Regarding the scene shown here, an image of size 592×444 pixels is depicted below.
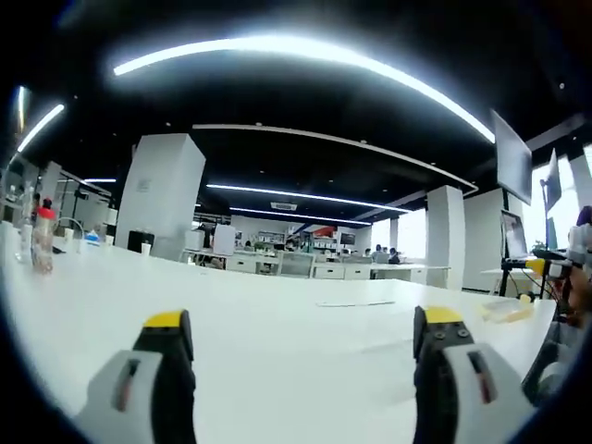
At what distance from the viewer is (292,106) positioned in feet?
7.724

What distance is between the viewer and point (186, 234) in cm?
246.0

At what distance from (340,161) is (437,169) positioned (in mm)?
2021

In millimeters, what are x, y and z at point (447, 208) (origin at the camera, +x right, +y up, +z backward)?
(3372, 279, -3502)

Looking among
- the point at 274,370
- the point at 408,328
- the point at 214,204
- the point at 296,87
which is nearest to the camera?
the point at 274,370

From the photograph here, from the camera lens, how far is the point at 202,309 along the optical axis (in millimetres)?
404

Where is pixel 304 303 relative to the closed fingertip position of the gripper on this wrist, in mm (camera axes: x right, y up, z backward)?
(20, -224, -479)

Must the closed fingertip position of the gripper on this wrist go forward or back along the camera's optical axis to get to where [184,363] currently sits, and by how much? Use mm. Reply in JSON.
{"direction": "back", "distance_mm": 70}

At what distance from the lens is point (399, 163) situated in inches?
132.79

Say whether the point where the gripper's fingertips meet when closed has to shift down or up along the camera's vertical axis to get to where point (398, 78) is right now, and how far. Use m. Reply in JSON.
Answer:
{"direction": "up", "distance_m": 1.434}

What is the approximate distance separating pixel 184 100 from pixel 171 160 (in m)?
0.977

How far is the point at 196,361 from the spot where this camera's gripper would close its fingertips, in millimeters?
211

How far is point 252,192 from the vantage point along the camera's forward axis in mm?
5235

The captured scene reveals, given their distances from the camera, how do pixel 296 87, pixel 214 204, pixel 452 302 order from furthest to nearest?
pixel 214 204, pixel 296 87, pixel 452 302

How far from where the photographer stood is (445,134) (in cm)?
225.2

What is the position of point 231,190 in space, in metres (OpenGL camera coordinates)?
(-1.898, 0.861, -5.184)

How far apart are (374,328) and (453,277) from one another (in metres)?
4.408

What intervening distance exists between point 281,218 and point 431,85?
466.3cm

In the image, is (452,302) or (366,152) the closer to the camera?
(452,302)

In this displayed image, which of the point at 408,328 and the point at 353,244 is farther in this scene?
the point at 353,244

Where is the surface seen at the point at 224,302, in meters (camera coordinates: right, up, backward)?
(-0.217, -0.237, -0.498)

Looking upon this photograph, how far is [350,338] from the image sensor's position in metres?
0.336

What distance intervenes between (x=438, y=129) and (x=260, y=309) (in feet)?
10.863

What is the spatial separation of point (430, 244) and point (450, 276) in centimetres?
99.7

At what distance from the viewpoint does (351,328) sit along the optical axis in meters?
0.389

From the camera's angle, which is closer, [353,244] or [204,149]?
[204,149]

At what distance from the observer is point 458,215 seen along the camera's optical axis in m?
3.481
